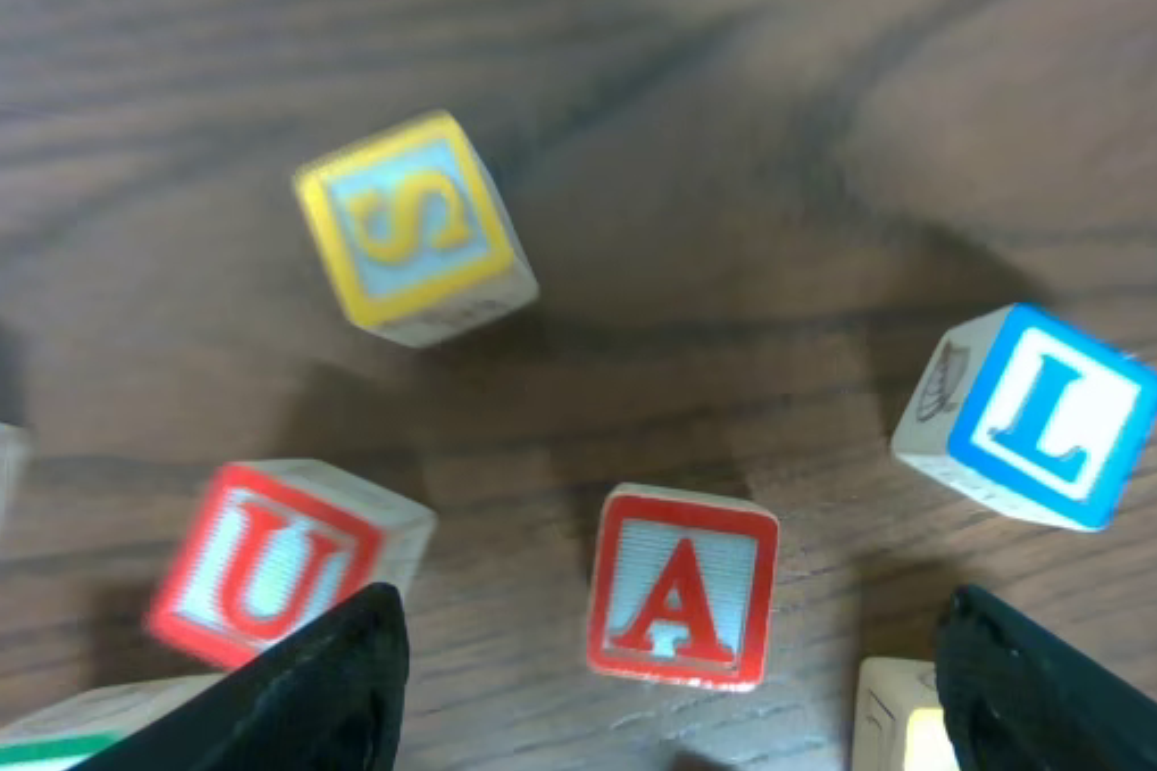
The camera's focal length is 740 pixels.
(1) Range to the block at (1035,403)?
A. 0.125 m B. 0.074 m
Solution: A
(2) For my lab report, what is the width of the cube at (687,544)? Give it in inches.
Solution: 1.1 in
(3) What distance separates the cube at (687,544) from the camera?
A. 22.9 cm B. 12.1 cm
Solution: B
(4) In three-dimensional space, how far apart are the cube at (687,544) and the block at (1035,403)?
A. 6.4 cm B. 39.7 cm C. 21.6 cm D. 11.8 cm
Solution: A
